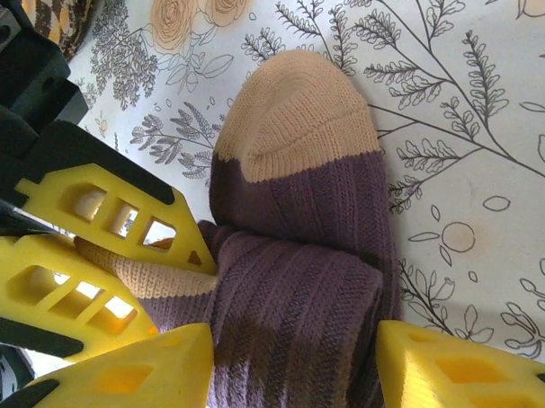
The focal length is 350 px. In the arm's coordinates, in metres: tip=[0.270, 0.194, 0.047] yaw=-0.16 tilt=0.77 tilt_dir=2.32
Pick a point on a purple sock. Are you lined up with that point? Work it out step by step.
Purple sock: pixel (306, 288)
Going straight down, the gripper lands at: (294, 339)
Offset right in the picture ≈ 0.005 m
Offset up in the picture ≈ 0.015 m
Picture right, in the arm's axes = (cos(yaw), sin(yaw)) = (cos(-0.16), sin(-0.16)) = (0.987, -0.159)
Picture up, in the arm's axes = (-sin(yaw), cos(yaw)) = (0.159, 0.987)
Move = offset right × picture right + offset up × picture up = 0.005 × (0.987, -0.159) + 0.015 × (0.159, 0.987) = (0.007, 0.014) m
Target = tip + move = (0.270, 0.194) + (0.007, 0.014) = (0.277, 0.208) m
Length of the move = √(0.007² + 0.014²) = 0.016 m
Lined up (within 0.02 m)? 0.016 < 0.02, so yes
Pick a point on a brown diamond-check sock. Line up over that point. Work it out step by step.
Brown diamond-check sock: pixel (54, 9)
Going straight down, the gripper lands at: (294, 339)
Offset right in the picture ≈ -0.218 m
Offset up in the picture ≈ 0.175 m
Picture right, in the arm's axes = (cos(yaw), sin(yaw)) = (cos(-0.16), sin(-0.16)) = (0.987, -0.159)
Picture up, in the arm's axes = (-sin(yaw), cos(yaw)) = (0.159, 0.987)
Move = offset right × picture right + offset up × picture up = -0.218 × (0.987, -0.159) + 0.175 × (0.159, 0.987) = (-0.187, 0.207) m
Target = tip + move = (0.270, 0.194) + (-0.187, 0.207) = (0.083, 0.401) m
Length of the move = √((-0.187)² + 0.207²) = 0.279 m
Lined up before moving (within 0.02 m)? 0.279 ≥ 0.02, so no
